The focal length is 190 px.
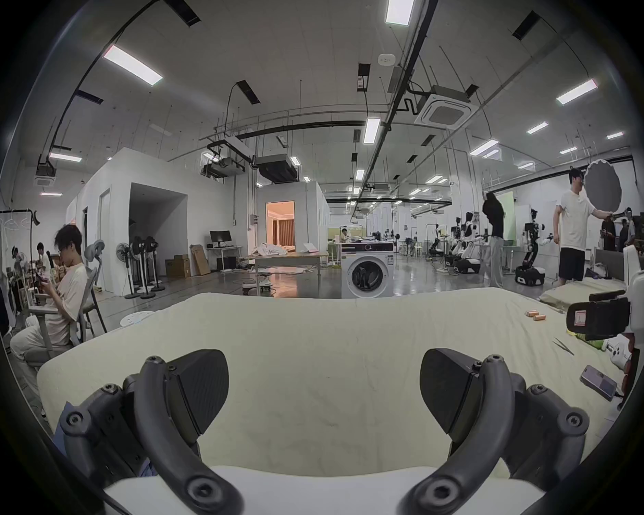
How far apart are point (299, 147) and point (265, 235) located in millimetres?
4519

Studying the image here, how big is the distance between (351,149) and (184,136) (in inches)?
288.27

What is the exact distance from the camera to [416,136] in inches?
253.19

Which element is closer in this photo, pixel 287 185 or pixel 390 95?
pixel 390 95

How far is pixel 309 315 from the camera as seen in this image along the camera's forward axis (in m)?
0.813

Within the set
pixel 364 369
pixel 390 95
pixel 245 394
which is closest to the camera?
pixel 245 394

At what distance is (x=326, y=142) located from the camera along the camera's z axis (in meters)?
7.457

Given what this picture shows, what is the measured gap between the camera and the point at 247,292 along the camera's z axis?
310.8 cm

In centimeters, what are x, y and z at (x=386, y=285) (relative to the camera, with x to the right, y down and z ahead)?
(71.8, 31.6, 208.3)

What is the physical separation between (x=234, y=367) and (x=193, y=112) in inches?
293.36

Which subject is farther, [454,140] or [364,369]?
[454,140]

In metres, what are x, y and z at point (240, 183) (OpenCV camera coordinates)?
(-2.968, -2.681, 6.343)

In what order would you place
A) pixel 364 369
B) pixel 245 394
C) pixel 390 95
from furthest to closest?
pixel 390 95 → pixel 364 369 → pixel 245 394

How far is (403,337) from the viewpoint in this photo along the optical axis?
57.3cm

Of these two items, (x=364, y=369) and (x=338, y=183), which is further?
(x=338, y=183)

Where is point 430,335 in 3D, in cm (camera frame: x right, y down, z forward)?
(36.5, 26.5, 55.7)

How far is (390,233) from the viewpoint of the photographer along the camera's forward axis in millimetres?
7820

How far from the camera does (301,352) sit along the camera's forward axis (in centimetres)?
53.0

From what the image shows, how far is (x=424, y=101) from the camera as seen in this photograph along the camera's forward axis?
2425 mm

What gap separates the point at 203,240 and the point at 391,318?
601.9cm

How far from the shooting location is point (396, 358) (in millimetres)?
463

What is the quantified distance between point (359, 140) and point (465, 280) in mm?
7135

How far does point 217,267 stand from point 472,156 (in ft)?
33.022
